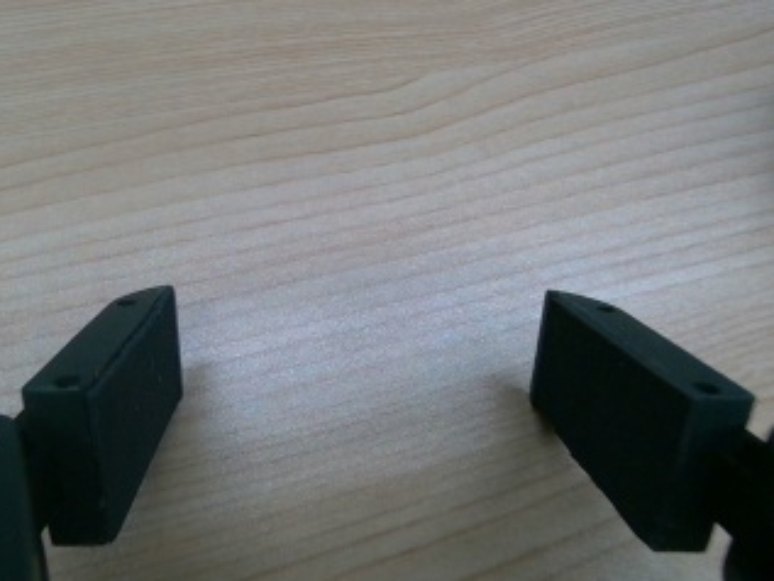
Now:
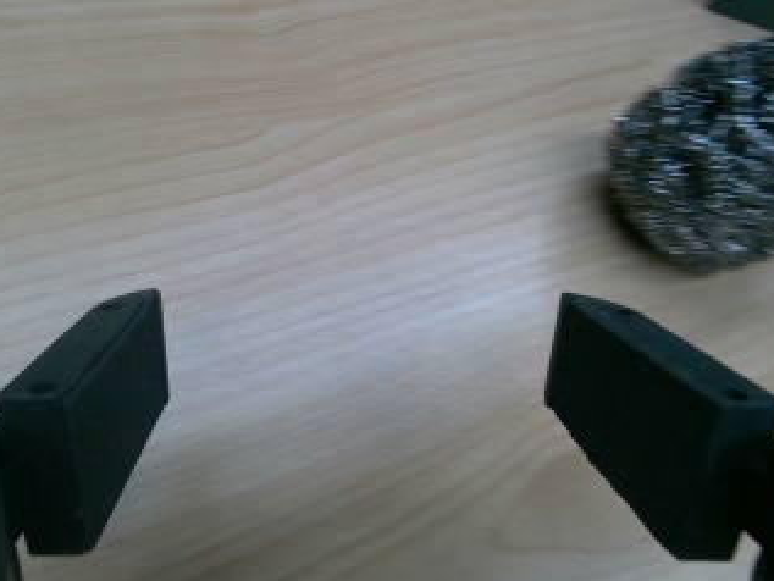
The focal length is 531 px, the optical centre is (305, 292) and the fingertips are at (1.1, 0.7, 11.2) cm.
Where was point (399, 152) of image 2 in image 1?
[573, 103]
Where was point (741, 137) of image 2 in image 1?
out of view
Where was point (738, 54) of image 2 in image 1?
out of view
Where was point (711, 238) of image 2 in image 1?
out of view
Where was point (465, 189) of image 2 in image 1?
[655, 144]
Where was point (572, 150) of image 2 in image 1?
out of view
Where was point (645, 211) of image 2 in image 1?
out of view
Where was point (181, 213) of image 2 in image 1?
[327, 161]
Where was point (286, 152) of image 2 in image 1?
[443, 100]
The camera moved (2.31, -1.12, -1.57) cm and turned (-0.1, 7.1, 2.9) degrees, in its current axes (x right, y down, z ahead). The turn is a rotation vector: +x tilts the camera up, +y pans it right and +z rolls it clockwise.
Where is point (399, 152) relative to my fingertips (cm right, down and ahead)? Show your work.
Same point in image 1: (573, 103)
Lens distortion: small
Corrected for the turn = (573, 103) rotated by (0.1, -7.1, -2.9) degrees = (486, 101)
Parallax in x = 486 - 399 = 87 px
Pixels from centre = 486 - 305 = 181 px
Depth = (focal length · move right - pixels from centre · move ahead) / parallax = (531 · 2.31 - 181 · (-1.57)) / 87 = (1226.61 - (-284.17)) / 87 = 1510.78 / 87 = 17.4 cm
Right of the camera = (x - centre x) · depth / focal length = (399 - 305) · 17.4 / 531 = 3.1 cm
Down from the camera = (y - centre y) · depth / focal length = (152 - 292) · 17.4 / 531 = -4.6 cm
Offset = (right, down, depth) - fingertips = (3.1, -4.6, 17.4) - (1.1, 0.7, 11.2) = (2.0, -5.3, 6.2) cm
Would closing now pinch that exact spot? no
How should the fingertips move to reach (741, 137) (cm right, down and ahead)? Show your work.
Same point in image 1: out of view, so can't triangulate
Estimated depth ≈ 13.1 cm
Right of the camera ≈ 10.9 cm
Down from the camera ≈ -3.9 cm
Offset = (right, down, depth) - fingertips = (10.9, -3.9, 13.1) - (1.1, 0.7, 11.2) = (9.8, -4.6, 1.9) cm
Would closing now pinch that exact spot? no
